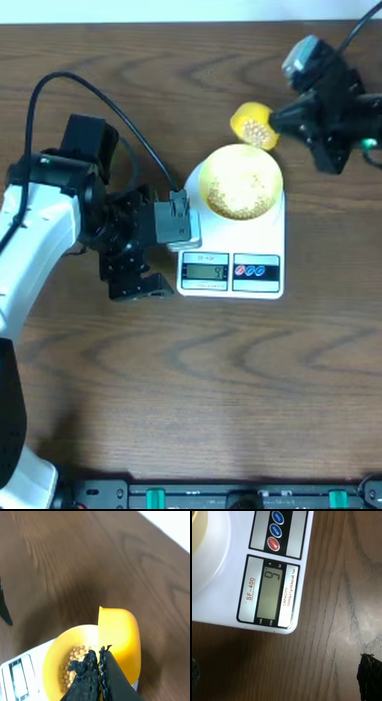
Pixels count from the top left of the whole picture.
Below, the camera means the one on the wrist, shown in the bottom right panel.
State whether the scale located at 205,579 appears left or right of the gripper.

left

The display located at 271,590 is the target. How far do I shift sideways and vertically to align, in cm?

0.8 to the left, 1.0 up

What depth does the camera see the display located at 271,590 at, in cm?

17.4

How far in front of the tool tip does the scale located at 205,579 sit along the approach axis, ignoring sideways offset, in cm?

8.1

